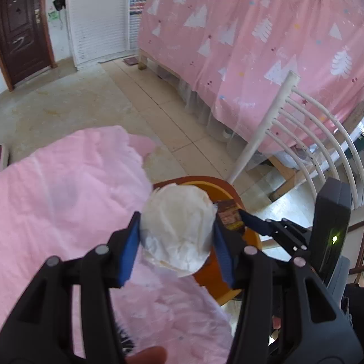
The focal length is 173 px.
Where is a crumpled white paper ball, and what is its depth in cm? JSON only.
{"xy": [177, 230], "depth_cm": 10.0}
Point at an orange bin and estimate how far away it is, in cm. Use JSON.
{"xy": [212, 277], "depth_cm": 39.4}
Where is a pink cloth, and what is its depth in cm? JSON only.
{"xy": [46, 209], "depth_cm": 15.5}
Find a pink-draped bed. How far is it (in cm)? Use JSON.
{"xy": [271, 64], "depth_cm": 71.1}
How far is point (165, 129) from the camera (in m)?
1.272
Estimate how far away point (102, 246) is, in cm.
7.7
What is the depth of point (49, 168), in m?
0.180
